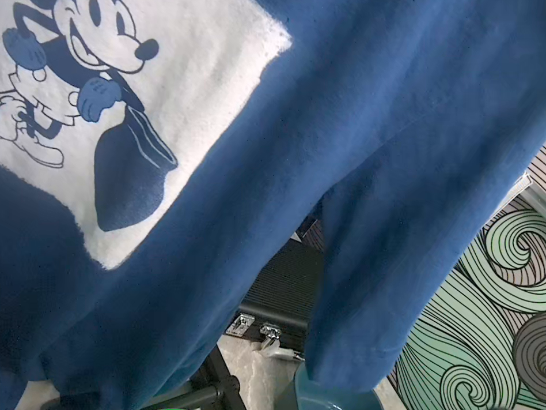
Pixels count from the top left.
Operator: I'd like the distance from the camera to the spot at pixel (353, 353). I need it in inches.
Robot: 10.3
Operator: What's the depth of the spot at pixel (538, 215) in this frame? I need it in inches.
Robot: 26.5
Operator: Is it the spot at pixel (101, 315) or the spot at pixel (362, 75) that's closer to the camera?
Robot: spot at pixel (362, 75)
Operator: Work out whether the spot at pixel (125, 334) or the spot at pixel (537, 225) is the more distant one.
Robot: spot at pixel (537, 225)
